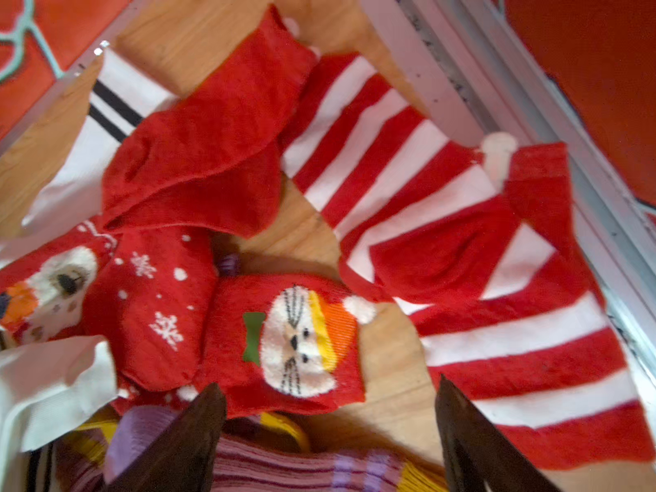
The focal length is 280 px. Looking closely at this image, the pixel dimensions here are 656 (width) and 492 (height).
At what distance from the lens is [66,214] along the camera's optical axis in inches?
8.29

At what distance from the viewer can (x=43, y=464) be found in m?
0.175

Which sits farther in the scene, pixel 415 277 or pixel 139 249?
pixel 139 249

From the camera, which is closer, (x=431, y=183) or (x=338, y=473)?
(x=431, y=183)

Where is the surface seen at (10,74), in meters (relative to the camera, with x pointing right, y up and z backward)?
(-0.273, 0.137, -0.235)

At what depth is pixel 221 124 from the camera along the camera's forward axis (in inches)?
6.64

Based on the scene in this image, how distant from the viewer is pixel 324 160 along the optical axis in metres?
0.163

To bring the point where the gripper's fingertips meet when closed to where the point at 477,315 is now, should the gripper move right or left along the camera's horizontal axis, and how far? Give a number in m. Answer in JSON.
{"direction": "right", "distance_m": 0.073}

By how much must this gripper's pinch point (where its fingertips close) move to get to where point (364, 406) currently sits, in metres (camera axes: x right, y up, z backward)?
(0.021, -0.043, -0.074)

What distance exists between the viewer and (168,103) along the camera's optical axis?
0.193 metres

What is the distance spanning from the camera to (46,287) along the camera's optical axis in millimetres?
176

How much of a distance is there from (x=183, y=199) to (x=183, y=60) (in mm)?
115

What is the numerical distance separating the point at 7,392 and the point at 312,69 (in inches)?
8.22

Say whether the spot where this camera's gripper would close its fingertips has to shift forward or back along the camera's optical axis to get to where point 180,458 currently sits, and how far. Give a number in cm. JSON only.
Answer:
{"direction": "back", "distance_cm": 2.5}

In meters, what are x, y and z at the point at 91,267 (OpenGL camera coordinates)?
(-0.155, -0.013, -0.182)

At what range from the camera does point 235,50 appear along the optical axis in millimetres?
182

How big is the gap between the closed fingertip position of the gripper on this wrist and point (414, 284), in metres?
0.064

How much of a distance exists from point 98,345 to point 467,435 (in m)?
0.178

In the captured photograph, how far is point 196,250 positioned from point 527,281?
0.168 meters

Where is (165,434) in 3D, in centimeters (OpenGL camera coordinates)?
(-4.1, -4.5, -7.2)

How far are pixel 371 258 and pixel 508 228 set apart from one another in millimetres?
62

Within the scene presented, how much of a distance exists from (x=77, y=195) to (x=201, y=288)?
0.148m

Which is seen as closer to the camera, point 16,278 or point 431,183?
point 431,183

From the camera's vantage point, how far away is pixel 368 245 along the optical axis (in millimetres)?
142

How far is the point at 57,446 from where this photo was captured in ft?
0.642
